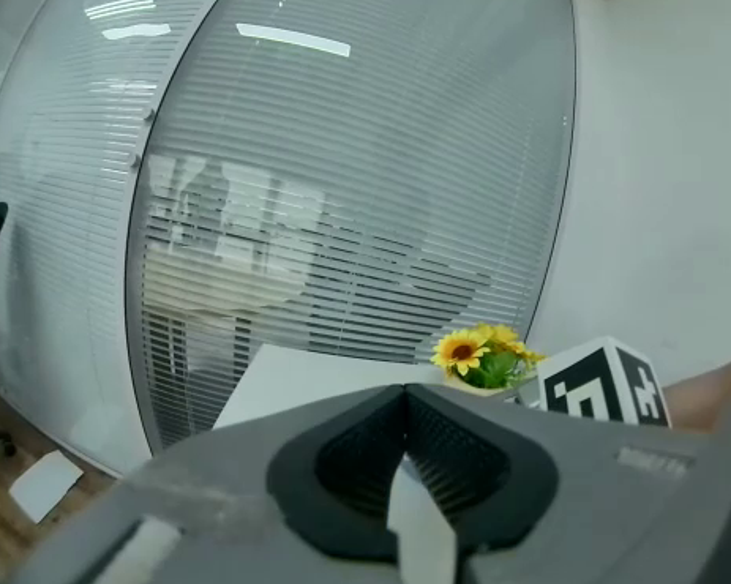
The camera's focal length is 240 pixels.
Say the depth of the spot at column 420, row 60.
Approximately 0.390 metres.
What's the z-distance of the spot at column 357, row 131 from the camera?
Approximately 0.431 metres.
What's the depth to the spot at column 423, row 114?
Approximately 0.431 metres.
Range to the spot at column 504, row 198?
Approximately 0.505 metres.
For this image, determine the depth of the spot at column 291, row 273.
Approximately 0.499 metres.
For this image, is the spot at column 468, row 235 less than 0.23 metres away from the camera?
No.
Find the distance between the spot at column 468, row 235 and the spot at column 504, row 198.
Approximately 0.145 metres.
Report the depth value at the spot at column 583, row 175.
Approximately 0.455 metres.
